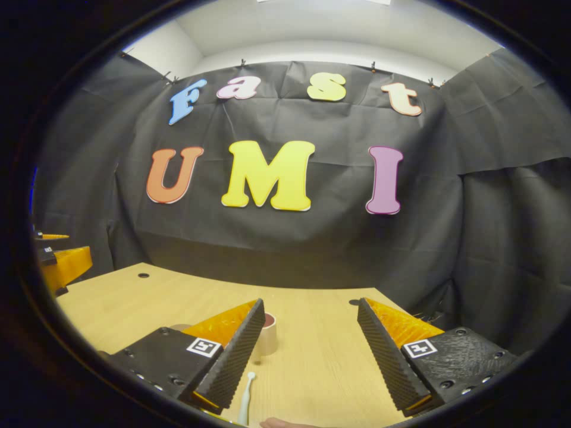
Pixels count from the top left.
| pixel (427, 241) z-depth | 63.7 cm |
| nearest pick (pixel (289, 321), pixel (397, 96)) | Pixel (289, 321) |
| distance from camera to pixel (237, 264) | 72.2 cm |
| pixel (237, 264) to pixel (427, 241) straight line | 81.0 cm |
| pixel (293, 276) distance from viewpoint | 72.2 cm |
